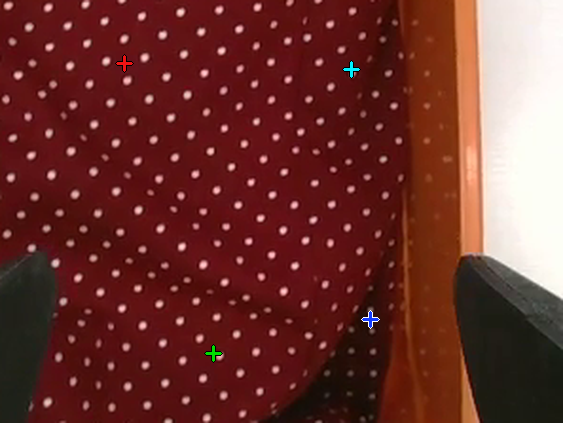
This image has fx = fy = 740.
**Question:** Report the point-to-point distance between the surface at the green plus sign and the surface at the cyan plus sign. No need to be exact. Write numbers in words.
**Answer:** five inches

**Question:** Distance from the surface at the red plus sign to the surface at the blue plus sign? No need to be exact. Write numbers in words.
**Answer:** six inches

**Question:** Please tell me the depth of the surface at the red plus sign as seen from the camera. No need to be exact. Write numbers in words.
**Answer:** twelve inches

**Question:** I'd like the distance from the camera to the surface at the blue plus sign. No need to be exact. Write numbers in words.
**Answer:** thirteen inches

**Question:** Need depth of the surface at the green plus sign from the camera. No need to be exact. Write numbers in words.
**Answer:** thirteen inches

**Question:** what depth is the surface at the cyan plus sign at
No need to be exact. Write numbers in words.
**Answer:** thirteen inches

